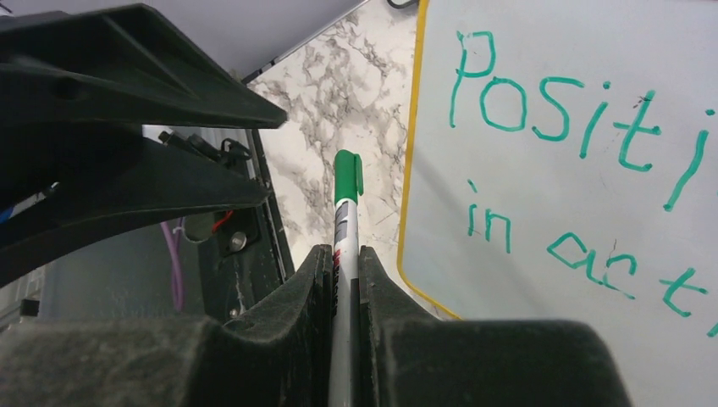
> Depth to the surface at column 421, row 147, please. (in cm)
The camera is 28.8 cm from the surface at column 421, row 147.
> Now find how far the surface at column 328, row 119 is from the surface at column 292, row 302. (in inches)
Somewhere around 19.6 in.
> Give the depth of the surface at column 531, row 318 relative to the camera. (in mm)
It's about 283 mm away.
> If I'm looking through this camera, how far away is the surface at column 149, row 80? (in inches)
The surface at column 149, row 80 sits about 6.0 in away.
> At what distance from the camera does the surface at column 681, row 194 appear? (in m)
Its depth is about 0.183 m.
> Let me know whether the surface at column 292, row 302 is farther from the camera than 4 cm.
Yep
